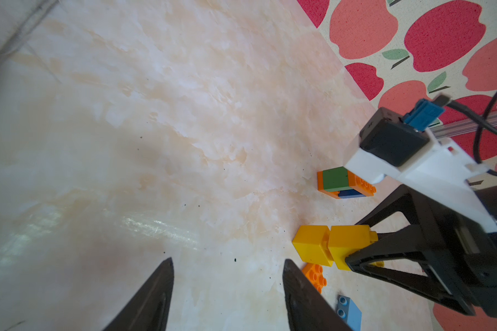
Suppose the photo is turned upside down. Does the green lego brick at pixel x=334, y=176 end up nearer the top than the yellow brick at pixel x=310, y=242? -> no
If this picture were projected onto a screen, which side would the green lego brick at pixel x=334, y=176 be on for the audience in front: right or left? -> right
